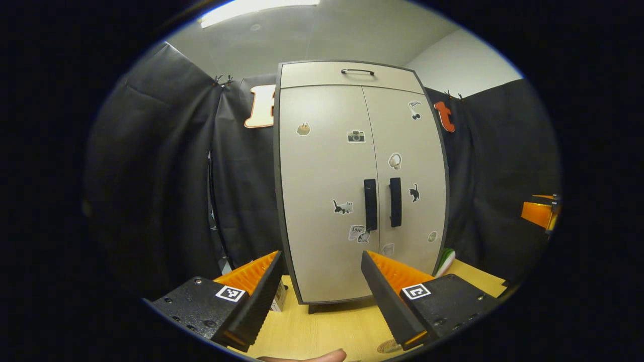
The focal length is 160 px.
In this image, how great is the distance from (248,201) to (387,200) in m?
0.612

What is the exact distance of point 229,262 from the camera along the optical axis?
0.665m

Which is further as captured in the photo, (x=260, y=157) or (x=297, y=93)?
(x=260, y=157)

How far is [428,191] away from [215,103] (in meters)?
1.059

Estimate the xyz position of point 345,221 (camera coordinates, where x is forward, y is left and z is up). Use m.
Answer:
(0.365, -0.057, -0.100)

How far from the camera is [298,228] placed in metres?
0.365

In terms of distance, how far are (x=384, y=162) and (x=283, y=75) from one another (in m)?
0.424

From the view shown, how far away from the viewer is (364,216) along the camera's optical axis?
0.366 meters

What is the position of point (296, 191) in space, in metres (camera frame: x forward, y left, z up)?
(0.366, 0.057, -0.019)

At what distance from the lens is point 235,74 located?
710 millimetres

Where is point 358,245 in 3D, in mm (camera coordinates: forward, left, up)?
(368, -94, -174)

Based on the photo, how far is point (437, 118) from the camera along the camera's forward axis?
1.195 feet

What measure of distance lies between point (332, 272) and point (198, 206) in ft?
2.078

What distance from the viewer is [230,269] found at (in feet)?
2.185

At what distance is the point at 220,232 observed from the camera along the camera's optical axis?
66.4 cm

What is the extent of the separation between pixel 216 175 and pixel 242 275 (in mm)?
745

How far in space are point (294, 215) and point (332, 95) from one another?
0.365 meters

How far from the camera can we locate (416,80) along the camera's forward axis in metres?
0.370

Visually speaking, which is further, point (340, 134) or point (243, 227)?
point (243, 227)

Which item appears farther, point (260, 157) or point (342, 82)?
point (260, 157)

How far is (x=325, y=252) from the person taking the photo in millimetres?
367
